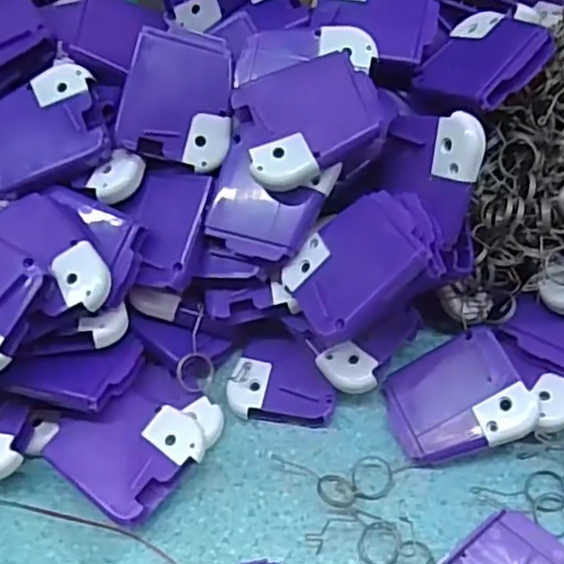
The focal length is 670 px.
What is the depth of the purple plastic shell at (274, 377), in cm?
32.4
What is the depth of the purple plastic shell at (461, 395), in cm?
30.6
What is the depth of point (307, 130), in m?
0.289
